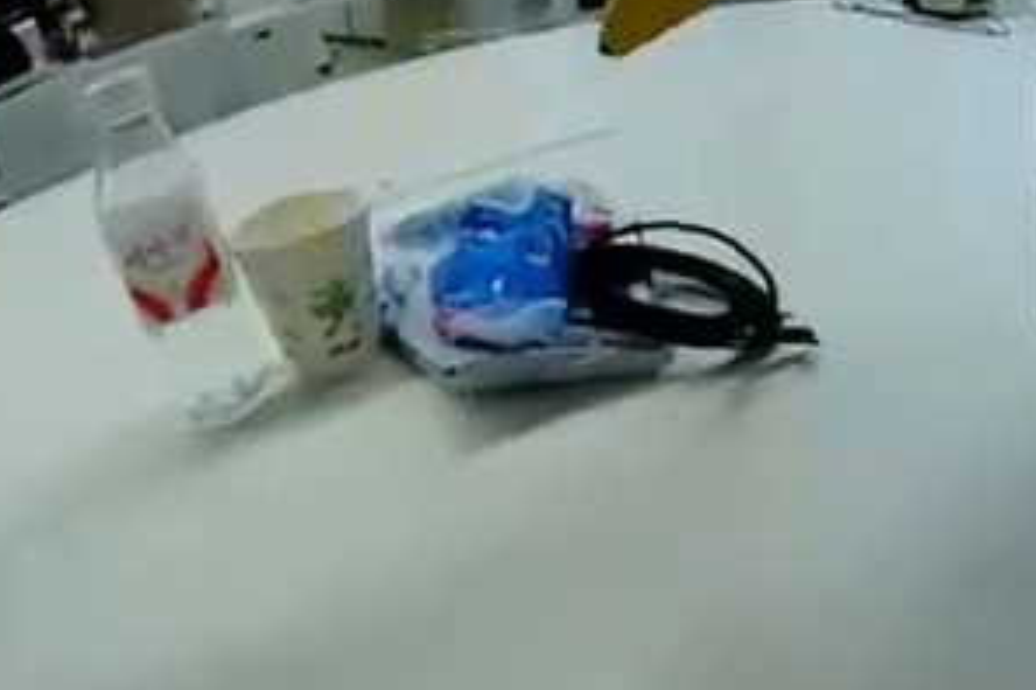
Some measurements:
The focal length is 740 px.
At which pixel can you see a white round table, and how far away, in cm?
[547, 600], 24.5 cm
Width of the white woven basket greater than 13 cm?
This photo doesn't show any white woven basket.
how far away is the paper cup from the camera in this shot
around 32.9 cm
